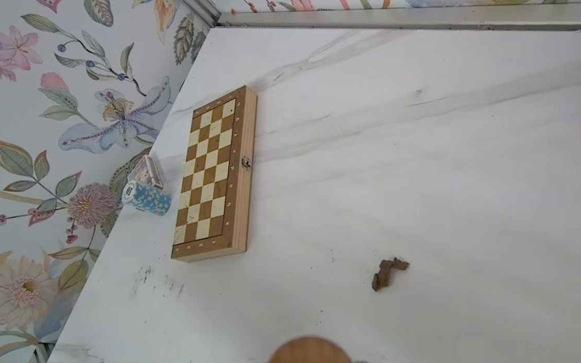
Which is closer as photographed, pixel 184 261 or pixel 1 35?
pixel 184 261

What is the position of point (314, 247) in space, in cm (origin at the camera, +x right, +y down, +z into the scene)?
(2.8, 7.2, 40.7)

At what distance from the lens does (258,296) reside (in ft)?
1.420

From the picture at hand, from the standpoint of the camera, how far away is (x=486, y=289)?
28.8 cm

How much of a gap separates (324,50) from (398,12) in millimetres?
111

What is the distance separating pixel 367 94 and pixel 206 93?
0.347 m

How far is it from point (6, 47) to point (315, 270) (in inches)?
23.64

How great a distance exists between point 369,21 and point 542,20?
0.208 meters

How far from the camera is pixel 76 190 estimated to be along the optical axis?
704 mm

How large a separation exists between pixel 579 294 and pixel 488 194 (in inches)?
3.89

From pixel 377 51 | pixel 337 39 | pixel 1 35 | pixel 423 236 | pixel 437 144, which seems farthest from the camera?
pixel 1 35

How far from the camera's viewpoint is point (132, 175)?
0.688m

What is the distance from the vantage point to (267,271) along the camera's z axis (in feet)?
1.437

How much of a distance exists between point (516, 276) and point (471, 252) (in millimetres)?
38

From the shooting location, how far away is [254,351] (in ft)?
1.343

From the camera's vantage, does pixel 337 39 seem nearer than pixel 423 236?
No

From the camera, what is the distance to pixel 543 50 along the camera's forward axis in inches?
12.79

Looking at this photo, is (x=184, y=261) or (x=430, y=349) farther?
(x=184, y=261)

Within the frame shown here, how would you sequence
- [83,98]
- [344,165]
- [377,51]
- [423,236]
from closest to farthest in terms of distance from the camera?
[423,236] → [344,165] → [377,51] → [83,98]

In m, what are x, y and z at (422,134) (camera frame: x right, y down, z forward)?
(0.143, -0.048, 0.373)

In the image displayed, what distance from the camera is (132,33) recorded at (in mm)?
703

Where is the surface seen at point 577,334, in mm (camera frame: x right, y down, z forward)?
(212, 105, 244)

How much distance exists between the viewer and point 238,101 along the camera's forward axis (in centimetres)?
54.4
